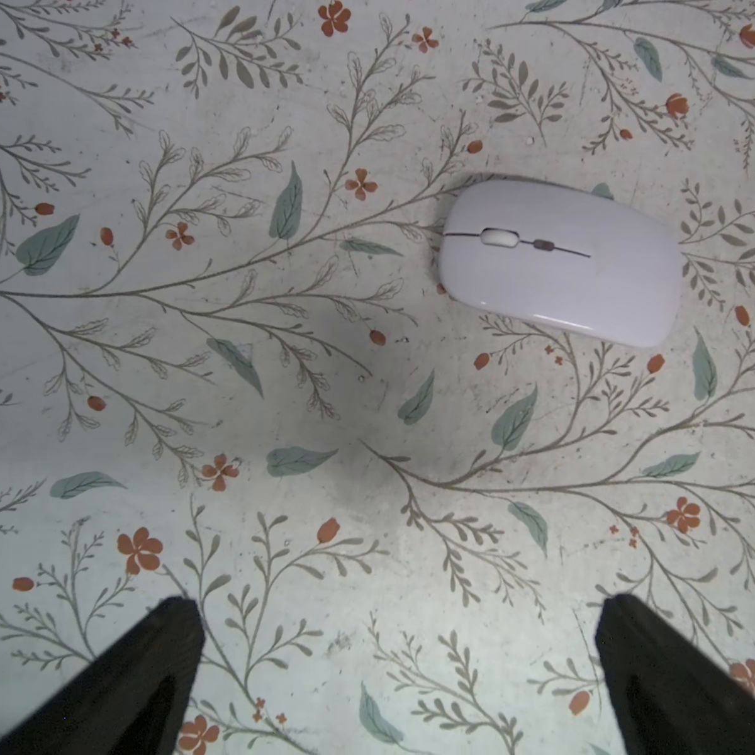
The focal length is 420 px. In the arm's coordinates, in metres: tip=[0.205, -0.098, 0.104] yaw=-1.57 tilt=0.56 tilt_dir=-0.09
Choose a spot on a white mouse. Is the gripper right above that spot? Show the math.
White mouse: at (552, 255)
Spot straight below the gripper: (382, 516)
Gap right in the image ≈ 0.069 m
Gap up in the image ≈ 0.104 m
Image right, in the arm's axes = (cos(yaw), sin(yaw)) = (cos(-1.57), sin(-1.57)) = (0.001, -1.000)
Image up, in the arm's axes = (-sin(yaw), cos(yaw)) = (1.000, 0.001)
Move = gap right × image right + gap up × image up = 0.069 × (0.001, -1.000) + 0.104 × (1.000, 0.001) = (0.104, -0.069) m
Target = tip + move = (0.205, -0.098) + (0.104, -0.069) = (0.309, -0.167) m
Length of the move = √(0.104² + (-0.069)²) = 0.125 m
Lined up (within 0.02 m)? 0.125 ≥ 0.02, so no
